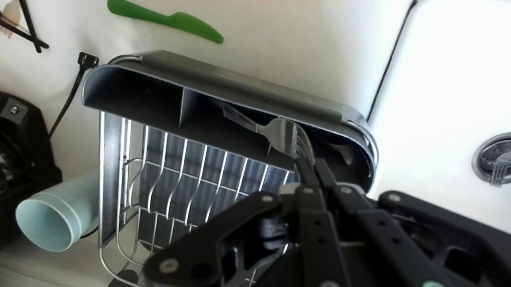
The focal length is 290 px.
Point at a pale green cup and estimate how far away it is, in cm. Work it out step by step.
Position in the image: (52, 219)
Endpoints: (52, 186), (76, 241)
Apparent size = √((76 - 52)² + (241 - 186)²) = 60 px
Physical size ≈ 8.5 cm
Depth = focal length · physical size / apparent size = 290 · 8.5 / 60 = 41.1 cm
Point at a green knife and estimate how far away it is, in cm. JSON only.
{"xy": [168, 20], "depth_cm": 41.2}
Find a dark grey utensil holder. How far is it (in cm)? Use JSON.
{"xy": [186, 106], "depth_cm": 29.9}
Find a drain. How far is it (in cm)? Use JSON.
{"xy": [488, 158], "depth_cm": 57.6}
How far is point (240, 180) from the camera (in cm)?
43.3
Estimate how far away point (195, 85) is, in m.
0.281
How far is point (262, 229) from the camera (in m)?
0.118
